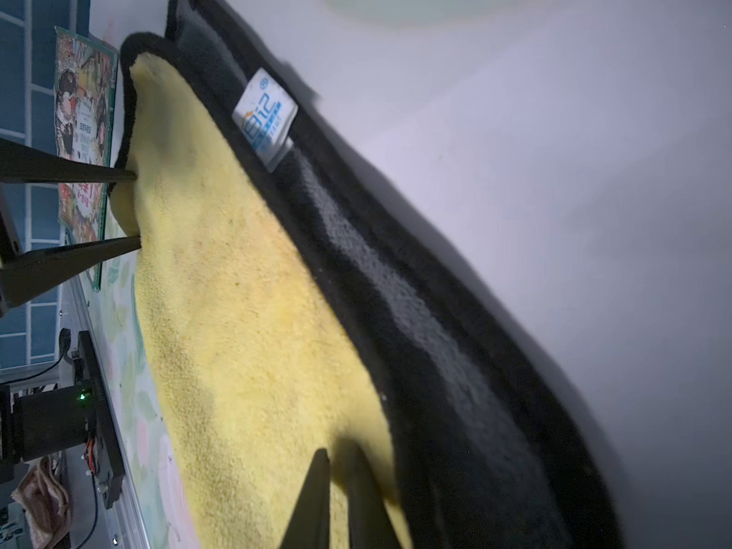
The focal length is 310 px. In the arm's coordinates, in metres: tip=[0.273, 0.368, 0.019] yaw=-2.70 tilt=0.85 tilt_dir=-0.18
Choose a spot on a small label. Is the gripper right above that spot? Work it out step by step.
Small label: at (265, 123)
Where the gripper would land: (332, 460)
Gap right in the picture ≈ -0.032 m
Gap up in the picture ≈ 0.106 m
Picture right, in the arm's axes = (cos(yaw), sin(yaw)) = (cos(-2.70), sin(-2.70)) = (-0.904, -0.427)
Picture up, in the arm's axes = (-sin(yaw), cos(yaw)) = (0.427, -0.904)
Move = gap right × picture right + gap up × picture up = -0.032 × (-0.904, -0.427) + 0.106 × (0.427, -0.904) = (0.074, -0.082) m
New position = tip + move = (0.273, 0.368) + (0.074, -0.082) = (0.347, 0.286) m
Distance to move = √(0.074² + (-0.082)²) = 0.110 m
Lined up (within 0.02 m)? 0.110 ≥ 0.02, so no
